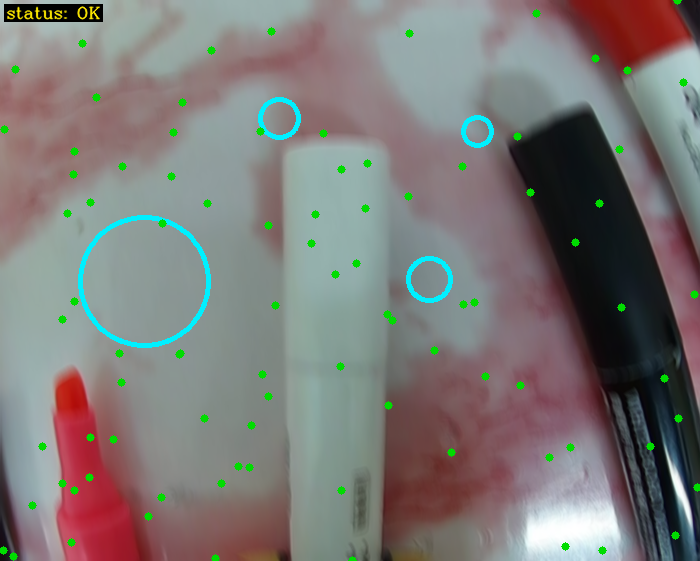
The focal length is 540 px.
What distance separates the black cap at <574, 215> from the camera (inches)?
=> 2.8
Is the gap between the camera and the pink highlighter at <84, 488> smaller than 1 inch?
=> No.
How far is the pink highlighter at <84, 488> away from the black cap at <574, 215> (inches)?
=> 3.6
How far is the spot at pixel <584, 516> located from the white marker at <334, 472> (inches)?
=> 2.0
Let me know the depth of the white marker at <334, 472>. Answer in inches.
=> 2.9
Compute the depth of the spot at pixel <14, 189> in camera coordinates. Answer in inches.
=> 3.5
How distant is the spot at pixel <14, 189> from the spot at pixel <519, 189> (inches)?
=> 3.6
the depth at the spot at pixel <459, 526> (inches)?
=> 3.4
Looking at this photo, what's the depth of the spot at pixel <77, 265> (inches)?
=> 3.5
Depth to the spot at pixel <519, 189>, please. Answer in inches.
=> 3.3
